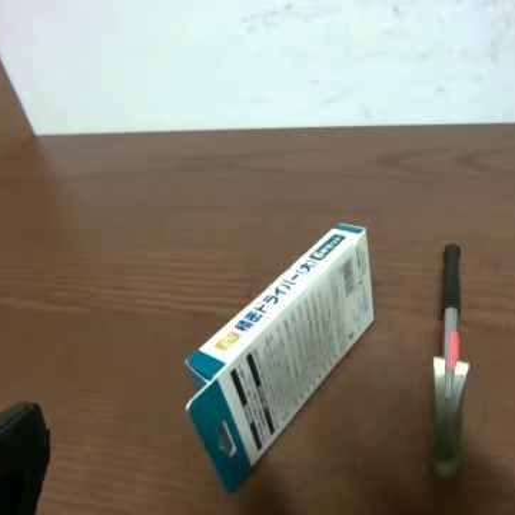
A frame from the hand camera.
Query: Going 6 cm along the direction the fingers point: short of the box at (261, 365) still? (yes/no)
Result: yes
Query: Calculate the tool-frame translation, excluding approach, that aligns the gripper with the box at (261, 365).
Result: left: 1.0 in / down: 3.0 in
